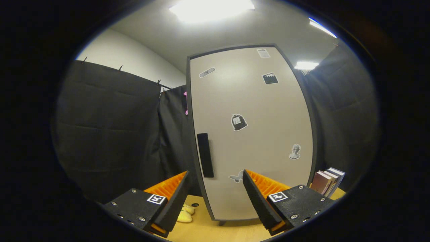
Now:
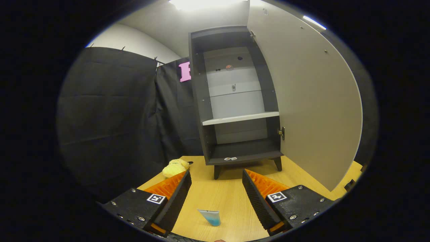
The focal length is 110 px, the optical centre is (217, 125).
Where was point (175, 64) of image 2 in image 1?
[180, 91]
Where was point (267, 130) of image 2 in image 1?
hidden
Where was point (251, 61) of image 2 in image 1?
hidden
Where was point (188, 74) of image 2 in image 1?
hidden
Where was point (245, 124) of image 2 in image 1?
hidden
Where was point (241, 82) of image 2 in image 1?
hidden
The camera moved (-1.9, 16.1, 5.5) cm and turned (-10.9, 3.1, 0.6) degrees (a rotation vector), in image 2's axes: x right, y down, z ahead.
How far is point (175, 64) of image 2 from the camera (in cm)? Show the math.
Same point in image 1: (180, 91)
Lens distortion: too large to triangulate
Depth ~ 113.0 cm
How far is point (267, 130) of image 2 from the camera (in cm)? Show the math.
Same point in image 1: hidden, so can't triangulate
Depth ~ 63.9 cm
